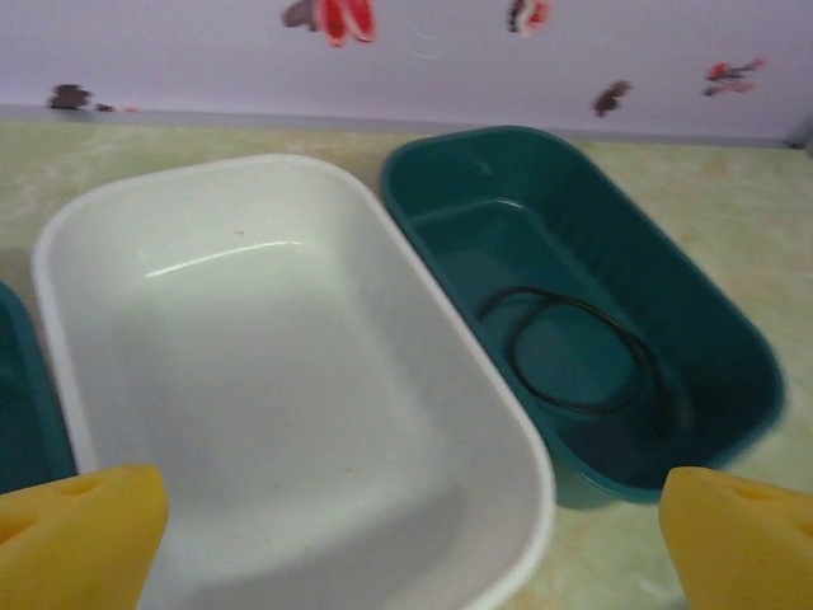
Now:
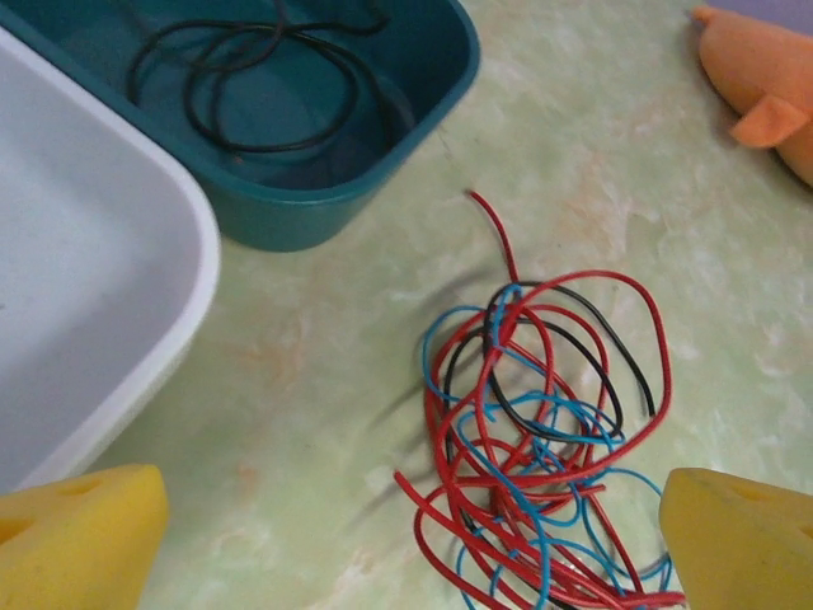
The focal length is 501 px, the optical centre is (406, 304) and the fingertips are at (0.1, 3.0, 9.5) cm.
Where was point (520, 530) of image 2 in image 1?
out of view
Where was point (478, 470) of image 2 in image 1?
out of view
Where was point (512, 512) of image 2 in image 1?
out of view
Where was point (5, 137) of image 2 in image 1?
[389, 341]
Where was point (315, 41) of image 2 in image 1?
[614, 322]
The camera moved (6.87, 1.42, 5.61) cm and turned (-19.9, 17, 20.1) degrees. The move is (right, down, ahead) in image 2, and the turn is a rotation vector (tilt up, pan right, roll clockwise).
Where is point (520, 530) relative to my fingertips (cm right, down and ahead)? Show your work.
Match in image 1: out of view, so can't triangulate
Estimated depth ≈ 21.3 cm
Right of the camera = (x - centre x) * depth / focal length = (520 - 406) * 21.3 / 501 = 4.8 cm
Down from the camera = (y - centre y) * depth / focal length = (530 - 304) * 21.3 / 501 = 9.6 cm
Offset = (right, down, depth) - fingertips = (4.8, 9.6, 21.3) - (0.1, 3.0, 9.5) = (4.7, 6.6, 11.8) cm
Between the fingers? no
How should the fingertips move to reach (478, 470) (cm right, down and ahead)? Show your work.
Match in image 1: out of view, so can't triangulate
Estimated depth ≈ 21.4 cm
Right of the camera = (x - centre x) * depth / focal length = (478 - 406) * 21.4 / 501 = 3.1 cm
Down from the camera = (y - centre y) * depth / focal length = (470 - 304) * 21.4 / 501 = 7.1 cm
Offset = (right, down, depth) - fingertips = (3.1, 7.1, 21.4) - (0.1, 3.0, 9.5) = (3.0, 4.1, 11.9) cm
Between the fingers? no
